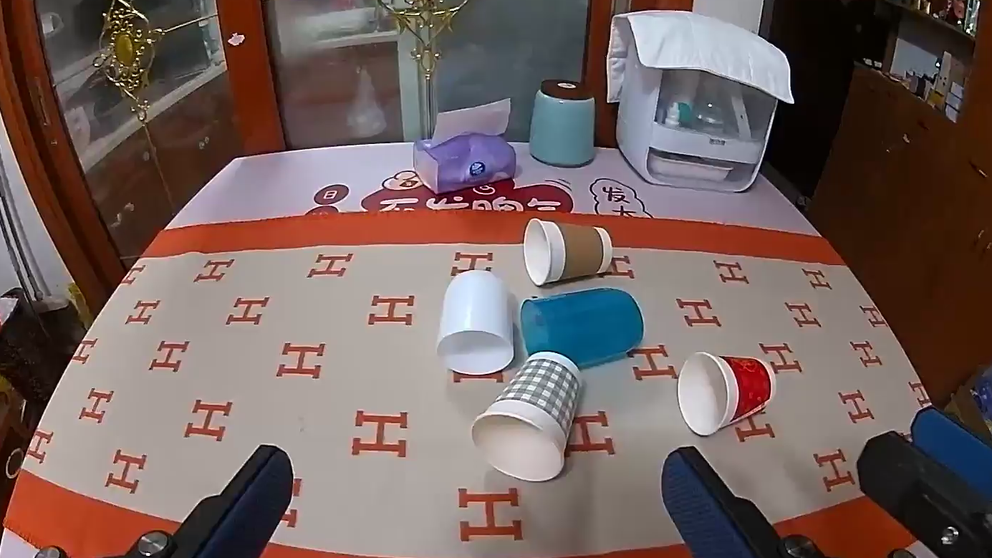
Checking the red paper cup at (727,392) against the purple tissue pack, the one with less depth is the red paper cup.
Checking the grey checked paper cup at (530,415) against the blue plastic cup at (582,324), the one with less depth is the grey checked paper cup.
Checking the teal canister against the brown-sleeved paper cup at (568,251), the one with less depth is the brown-sleeved paper cup.
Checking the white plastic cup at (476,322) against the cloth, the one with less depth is the white plastic cup.
